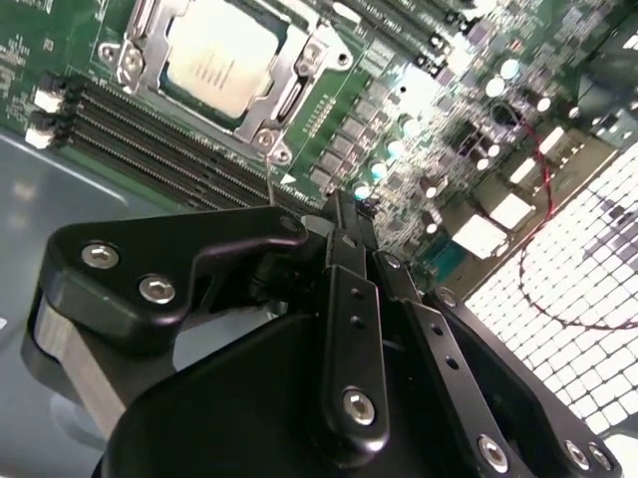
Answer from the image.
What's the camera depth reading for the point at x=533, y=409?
86 mm
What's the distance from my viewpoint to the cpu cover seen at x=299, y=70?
180 mm
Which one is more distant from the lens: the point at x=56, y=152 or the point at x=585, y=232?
the point at x=585, y=232
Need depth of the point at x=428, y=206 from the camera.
220 mm
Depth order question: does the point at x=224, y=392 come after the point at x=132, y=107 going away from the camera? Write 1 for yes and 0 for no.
0
